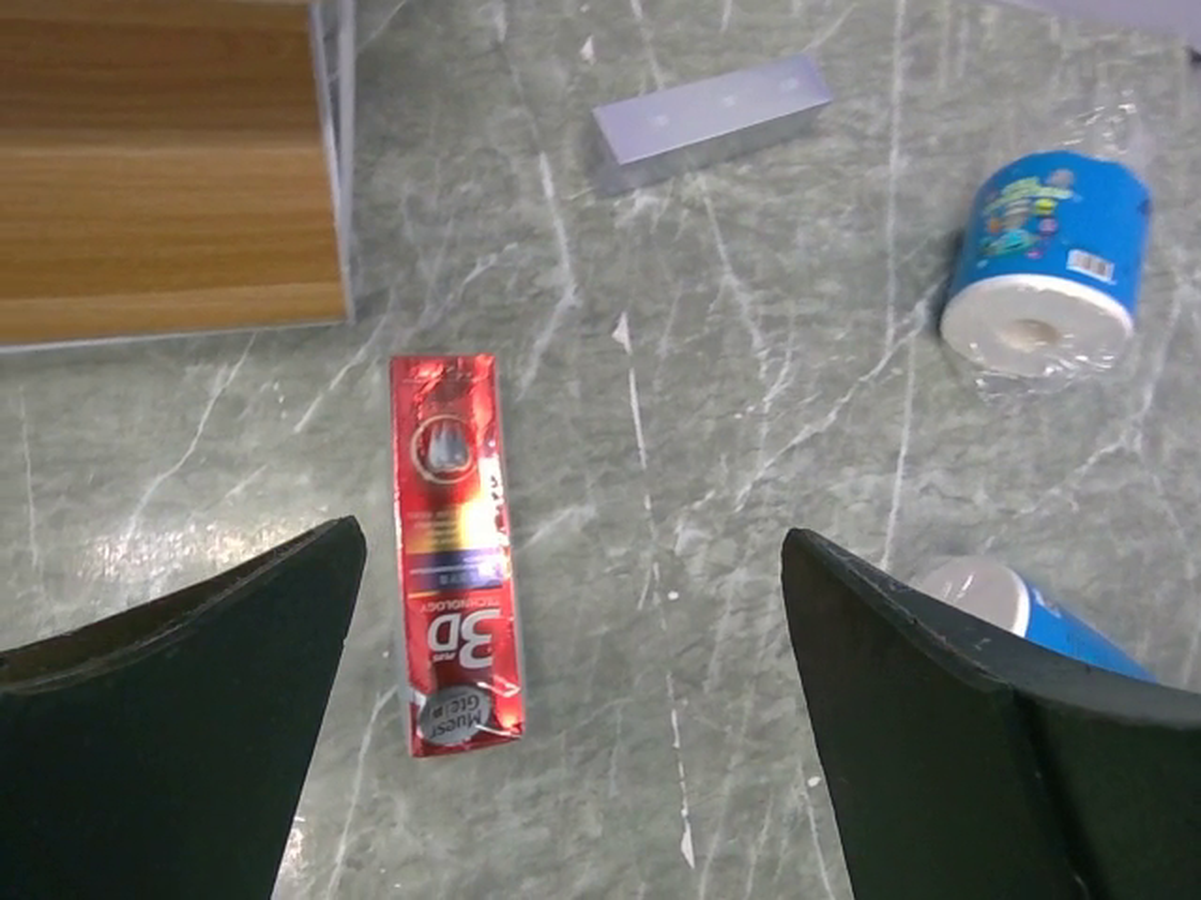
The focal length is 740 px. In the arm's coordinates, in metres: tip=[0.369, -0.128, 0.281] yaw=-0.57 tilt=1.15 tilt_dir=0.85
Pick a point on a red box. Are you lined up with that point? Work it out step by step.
Red box: at (464, 694)
Going straight down, the gripper lands at: (442, 595)
Offset right in the image ≈ 0.014 m
Offset up in the image ≈ -0.047 m
Image right, in the arm's axes = (cos(yaw), sin(yaw)) = (cos(-0.57), sin(-0.57)) = (0.842, -0.540)
Image up, in the arm's axes = (-sin(yaw), cos(yaw)) = (0.540, 0.842)
Move = offset right × image right + offset up × image up = 0.014 × (0.842, -0.540) + (-0.047) × (0.540, 0.842) = (-0.014, -0.047) m
New position = tip + move = (0.369, -0.128) + (-0.014, -0.047) = (0.355, -0.175) m
Distance to move = √((-0.014)² + (-0.047)²) = 0.049 m
Lined up (within 0.02 m)? 0.049 ≥ 0.02, so no
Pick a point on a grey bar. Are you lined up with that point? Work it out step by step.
Grey bar: at (682, 130)
Going straight down, the gripper lands at: (442, 595)
Offset right in the image ≈ 0.124 m
Offset up in the image ≈ 0.279 m
Image right, in the arm's axes = (cos(yaw), sin(yaw)) = (cos(-0.57), sin(-0.57)) = (0.842, -0.540)
Image up, in the arm's axes = (-sin(yaw), cos(yaw)) = (0.540, 0.842)
Move = offset right × image right + offset up × image up = 0.124 × (0.842, -0.540) + 0.279 × (0.540, 0.842) = (0.255, 0.168) m
New position = tip + move = (0.369, -0.128) + (0.255, 0.168) = (0.624, 0.040) m
Distance to move = √(0.255² + 0.168²) = 0.305 m
Lined up (within 0.02 m)? 0.305 ≥ 0.02, so no
